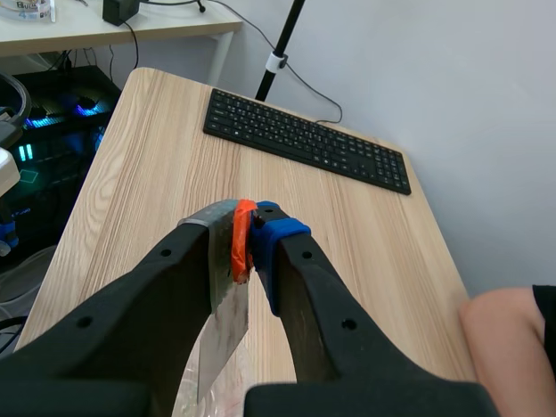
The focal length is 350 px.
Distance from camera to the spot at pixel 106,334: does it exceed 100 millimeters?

No.

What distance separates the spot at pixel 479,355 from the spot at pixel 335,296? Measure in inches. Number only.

20

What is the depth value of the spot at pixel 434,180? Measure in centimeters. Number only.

77

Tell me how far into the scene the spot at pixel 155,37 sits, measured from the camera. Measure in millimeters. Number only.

734

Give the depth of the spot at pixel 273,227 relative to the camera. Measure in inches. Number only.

4

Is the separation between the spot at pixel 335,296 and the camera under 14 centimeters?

Yes.

